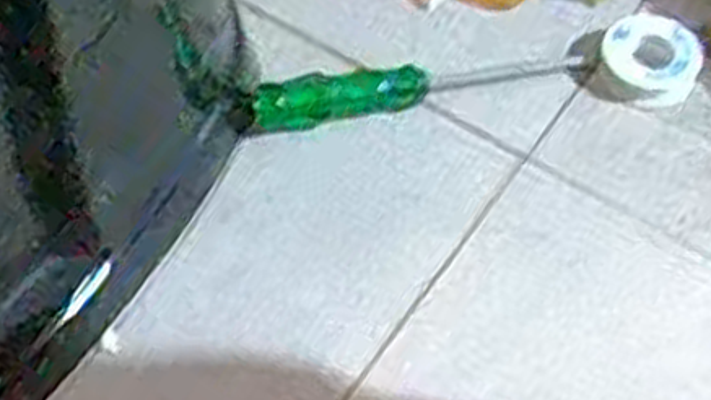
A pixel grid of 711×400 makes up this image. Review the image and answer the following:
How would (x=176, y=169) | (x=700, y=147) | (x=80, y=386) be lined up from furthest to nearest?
1. (x=700, y=147)
2. (x=176, y=169)
3. (x=80, y=386)

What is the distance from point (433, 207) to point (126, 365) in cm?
18.5

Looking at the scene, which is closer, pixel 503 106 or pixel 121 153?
pixel 121 153

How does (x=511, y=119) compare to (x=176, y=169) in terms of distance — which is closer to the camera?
(x=176, y=169)

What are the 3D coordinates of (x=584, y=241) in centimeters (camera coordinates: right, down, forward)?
(11.3, 2.0, 64.1)

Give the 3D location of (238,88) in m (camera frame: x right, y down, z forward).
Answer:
(-0.061, -0.058, 0.661)

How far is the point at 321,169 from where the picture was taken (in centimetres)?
65.3

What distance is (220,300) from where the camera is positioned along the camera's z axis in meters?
0.606

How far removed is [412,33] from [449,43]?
0.076 ft

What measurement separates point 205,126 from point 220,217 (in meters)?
0.048

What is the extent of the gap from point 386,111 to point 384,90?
11 millimetres

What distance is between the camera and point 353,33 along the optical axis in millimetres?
704

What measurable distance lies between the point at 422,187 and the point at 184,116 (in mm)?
129

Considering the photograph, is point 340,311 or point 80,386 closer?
point 80,386

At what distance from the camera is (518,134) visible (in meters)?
0.679

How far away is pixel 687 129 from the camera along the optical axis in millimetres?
685

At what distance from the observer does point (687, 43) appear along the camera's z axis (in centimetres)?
69.3

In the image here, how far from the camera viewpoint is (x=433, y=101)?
67.3 cm

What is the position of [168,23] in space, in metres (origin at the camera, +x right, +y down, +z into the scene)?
(-0.094, -0.089, 0.633)

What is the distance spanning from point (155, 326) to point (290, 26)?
0.202 meters

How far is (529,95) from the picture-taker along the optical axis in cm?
68.8

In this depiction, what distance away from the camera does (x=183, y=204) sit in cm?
61.2

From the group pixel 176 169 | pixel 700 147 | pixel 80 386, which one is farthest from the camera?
pixel 700 147
